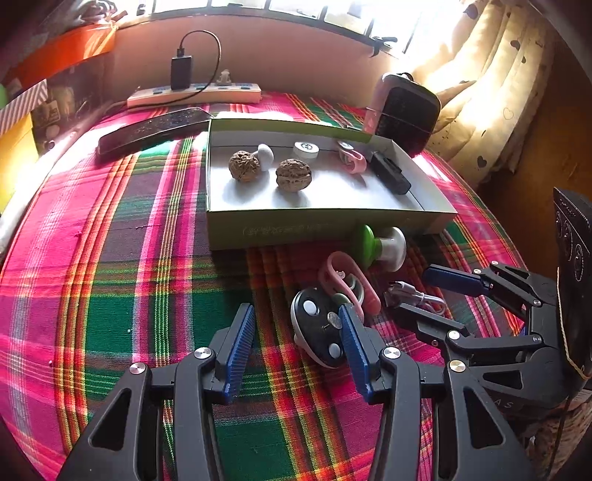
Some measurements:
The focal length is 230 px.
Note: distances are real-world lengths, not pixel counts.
how far apart the spot at <214, 180> and the spot at <307, 140>

12.4 centimeters

farther from camera: the spot at <214, 180> than the spot at <307, 140>? Write 1 for yes and 0 for no.

0

The spot at <257, 204> is how far from the camera?

17.9 centimeters

How far away from the viewer does the spot at <151, 198> sit?

16.1 centimeters

Could you estimate how far the spot at <425, 188> is from the camera?

23.5 centimeters

In this picture, how far from the camera is the spot at <114, 166>?

17.5 centimeters

What's the camera depth reading for the spot at <412, 98>?

25.0 centimeters

Can you measure the spot at <412, 98> to the spot at <114, 166>?

39.9 centimeters

